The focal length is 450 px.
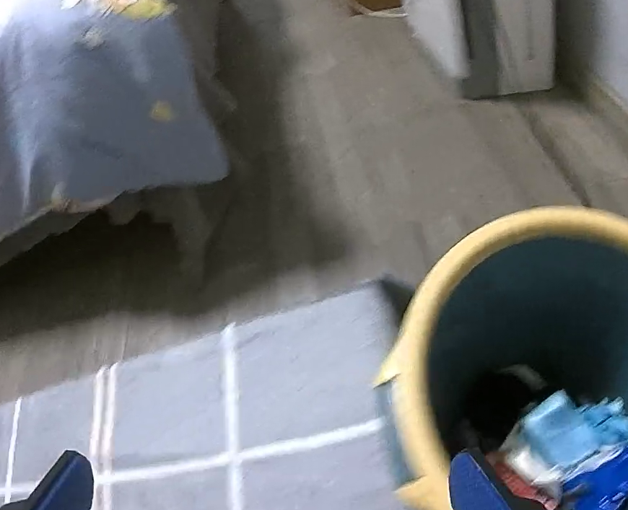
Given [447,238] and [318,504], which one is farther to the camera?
[447,238]

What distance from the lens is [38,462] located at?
317 mm

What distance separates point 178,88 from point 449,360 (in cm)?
44.9

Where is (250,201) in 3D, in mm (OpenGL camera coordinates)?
(-117, 101, -821)

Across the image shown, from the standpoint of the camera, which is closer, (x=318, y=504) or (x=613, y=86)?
(x=318, y=504)

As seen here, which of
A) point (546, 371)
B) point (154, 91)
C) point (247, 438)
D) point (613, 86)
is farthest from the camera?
point (613, 86)

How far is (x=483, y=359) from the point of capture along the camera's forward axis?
1.294 feet

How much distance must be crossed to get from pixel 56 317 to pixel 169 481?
2.113 feet

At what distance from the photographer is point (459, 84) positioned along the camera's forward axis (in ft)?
2.814

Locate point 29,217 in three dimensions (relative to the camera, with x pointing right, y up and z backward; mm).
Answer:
(-455, 80, -616)

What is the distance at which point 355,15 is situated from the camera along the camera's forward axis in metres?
1.325

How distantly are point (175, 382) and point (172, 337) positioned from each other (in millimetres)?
348

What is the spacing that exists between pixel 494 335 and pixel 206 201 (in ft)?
1.750

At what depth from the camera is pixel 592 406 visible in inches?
14.24

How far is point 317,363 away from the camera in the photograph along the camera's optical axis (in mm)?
312

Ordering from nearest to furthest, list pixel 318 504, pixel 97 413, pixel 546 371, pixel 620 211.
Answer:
1. pixel 318 504
2. pixel 97 413
3. pixel 546 371
4. pixel 620 211

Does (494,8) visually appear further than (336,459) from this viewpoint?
Yes

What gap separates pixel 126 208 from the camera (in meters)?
0.659

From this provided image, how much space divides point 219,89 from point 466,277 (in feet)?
2.267

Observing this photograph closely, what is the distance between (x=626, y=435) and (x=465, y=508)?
1.183ft

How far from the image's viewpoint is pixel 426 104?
2.923 feet

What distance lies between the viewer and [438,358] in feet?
0.988

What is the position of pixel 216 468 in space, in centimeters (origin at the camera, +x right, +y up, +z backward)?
(-6.8, -15.0, -28.1)
